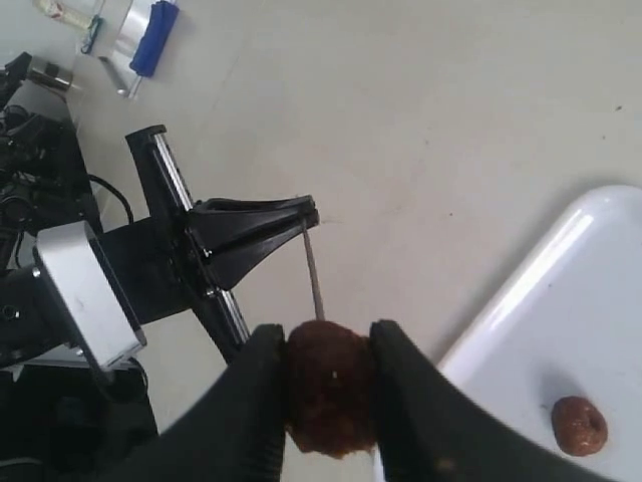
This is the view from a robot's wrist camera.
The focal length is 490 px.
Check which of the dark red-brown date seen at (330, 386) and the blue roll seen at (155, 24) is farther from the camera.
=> The blue roll
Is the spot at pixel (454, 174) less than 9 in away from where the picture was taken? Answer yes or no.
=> No
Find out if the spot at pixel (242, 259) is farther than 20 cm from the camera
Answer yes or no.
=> Yes
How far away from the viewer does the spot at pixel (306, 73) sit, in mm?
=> Roughly 600 mm
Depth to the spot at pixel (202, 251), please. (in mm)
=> Roughly 254 mm
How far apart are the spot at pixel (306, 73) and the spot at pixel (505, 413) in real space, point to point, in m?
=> Roughly 0.437 m
